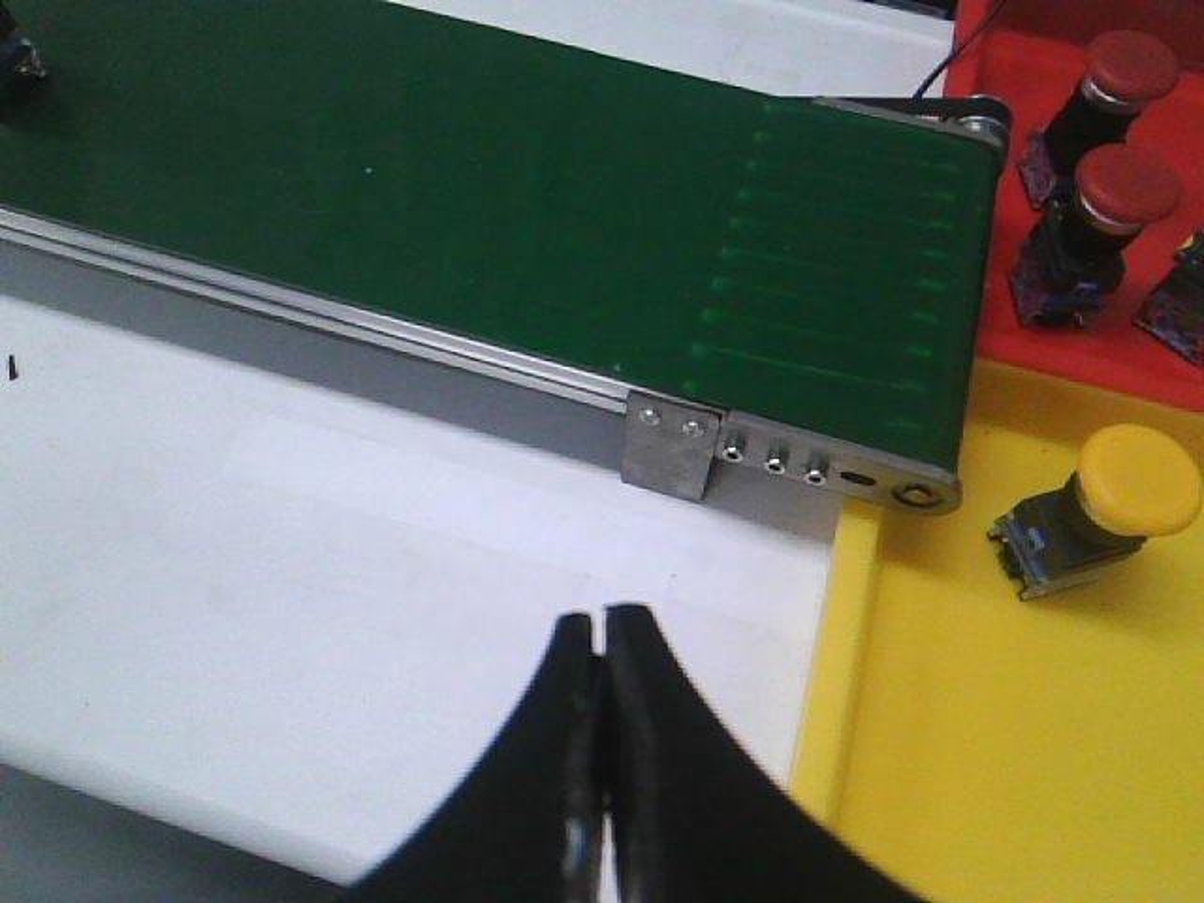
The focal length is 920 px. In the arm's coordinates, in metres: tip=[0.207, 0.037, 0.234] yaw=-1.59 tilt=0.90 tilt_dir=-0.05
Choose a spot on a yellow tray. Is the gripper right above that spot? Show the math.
Yellow tray: at (1001, 747)
Where the gripper would land: (594, 873)
Gap right in the picture: about 0.142 m
Gap up in the picture: about 0.039 m
Picture right, in the arm's axes = (cos(yaw), sin(yaw)) = (cos(-1.59), sin(-1.59)) = (-0.019, -1.000)
Picture up, in the arm's axes = (-sin(yaw), cos(yaw)) = (1.000, -0.019)
Move = gap right * picture right + gap up * picture up = 0.142 * (-0.019, -1.000) + 0.039 * (1.000, -0.019) = (0.036, -0.143) m
New position = tip + move = (0.207, 0.037) + (0.036, -0.143) = (0.243, -0.106) m
Length of the move = sqrt(0.036^2 + (-0.143)^2) = 0.147 m
Lined up (within 0.02 m)? 0.147 >= 0.02, so no
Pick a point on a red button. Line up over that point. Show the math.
Red button: at (1131, 64)
Where the gripper would land: (594, 873)
Gap right in the picture: about 0.220 m
Gap up in the picture: about 0.289 m
Picture right, in the arm's axes = (cos(yaw), sin(yaw)) = (cos(-1.59), sin(-1.59)) = (-0.019, -1.000)
Picture up, in the arm's axes = (-sin(yaw), cos(yaw)) = (1.000, -0.019)
Move = gap right * picture right + gap up * picture up = 0.220 * (-0.019, -1.000) + 0.289 * (1.000, -0.019) = (0.285, -0.225) m
New position = tip + move = (0.207, 0.037) + (0.285, -0.225) = (0.492, -0.188) m
Length of the move = sqrt(0.285^2 + (-0.225)^2) = 0.363 m
Already lined up (within 0.02 m)? 0.363 >= 0.02, so no
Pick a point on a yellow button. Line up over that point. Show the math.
Yellow button: at (1139, 480)
Where the gripper would land: (594, 873)
Gap right in the picture: about 0.170 m
Gap up in the picture: about 0.102 m
Picture right, in the arm's axes = (cos(yaw), sin(yaw)) = (cos(-1.59), sin(-1.59)) = (-0.019, -1.000)
Picture up, in the arm's axes = (-sin(yaw), cos(yaw)) = (1.000, -0.019)
Move = gap right * picture right + gap up * picture up = 0.170 * (-0.019, -1.000) + 0.102 * (1.000, -0.019) = (0.099, -0.172) m
New position = tip + move = (0.207, 0.037) + (0.099, -0.172) = (0.306, -0.135) m
Length of the move = sqrt(0.099^2 + (-0.172)^2) = 0.198 m
Already lined up (within 0.02 m)? 0.198 >= 0.02, so no
